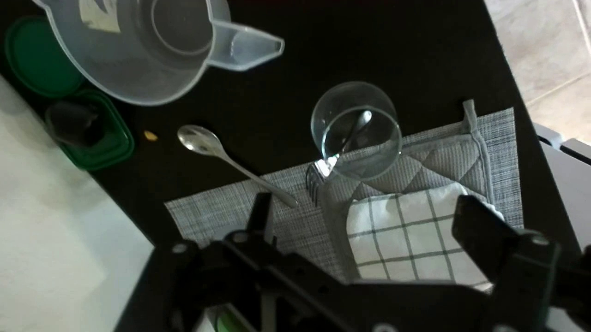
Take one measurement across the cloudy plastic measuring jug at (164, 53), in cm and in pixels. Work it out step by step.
Real span ~ 18.6 cm
Edge pixels: (65, 53), (281, 53)
Apparent span = 281 - 65 = 216 px
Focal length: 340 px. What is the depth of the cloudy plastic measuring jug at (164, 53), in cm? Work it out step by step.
Distance from the camera = focal length * real span / apparent span = 340 * 18.6 / 216 = 29.3 cm
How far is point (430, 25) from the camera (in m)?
0.357
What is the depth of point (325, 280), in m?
0.088
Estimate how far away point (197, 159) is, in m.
0.427
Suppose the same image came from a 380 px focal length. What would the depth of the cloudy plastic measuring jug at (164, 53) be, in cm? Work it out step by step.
Distance from the camera = focal length * real span / apparent span = 380 * 18.6 / 216 = 32.7 cm
